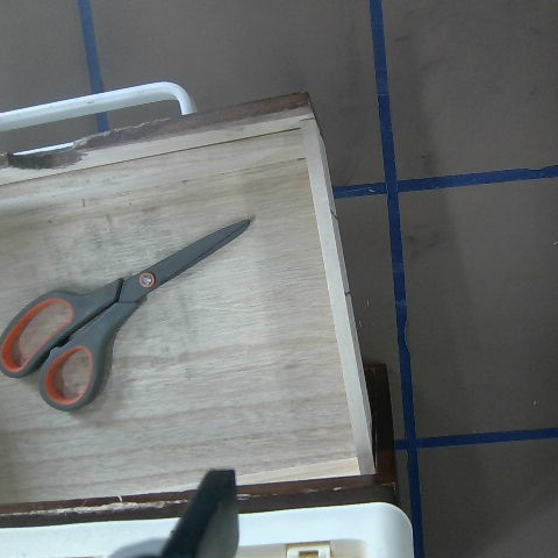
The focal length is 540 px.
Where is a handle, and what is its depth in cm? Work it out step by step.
Position in the image: (77, 366)
Edge pixels: (55, 408), (104, 311)
Size in the image = √((104 - 55)² + (408 - 311)²) = 109 px
Real size ≈ 7.6 cm
Distance = focal length × real size / size in the image = 540 × 7.6 / 109 = 37.7 cm
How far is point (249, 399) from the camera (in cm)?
37.0
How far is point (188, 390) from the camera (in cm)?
37.2
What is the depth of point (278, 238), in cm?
36.9
